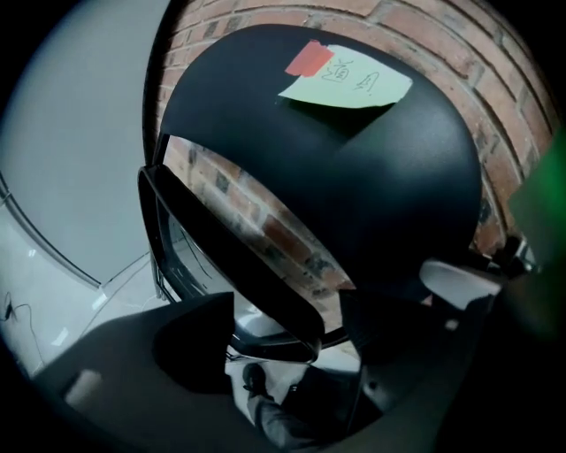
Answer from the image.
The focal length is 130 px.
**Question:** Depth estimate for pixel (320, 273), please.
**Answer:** 23.8 centimeters.

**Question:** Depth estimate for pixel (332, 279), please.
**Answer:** 22.9 centimeters.

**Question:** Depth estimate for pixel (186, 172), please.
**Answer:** 31.4 centimeters.

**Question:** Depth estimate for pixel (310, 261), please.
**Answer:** 23.5 centimeters.

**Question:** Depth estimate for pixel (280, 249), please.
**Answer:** 26.0 centimeters.

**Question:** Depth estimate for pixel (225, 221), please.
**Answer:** 31.7 centimeters.

